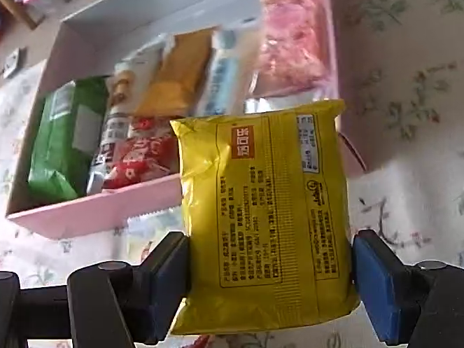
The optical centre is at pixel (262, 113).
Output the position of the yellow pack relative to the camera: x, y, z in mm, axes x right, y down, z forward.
(-2, 19, 129)
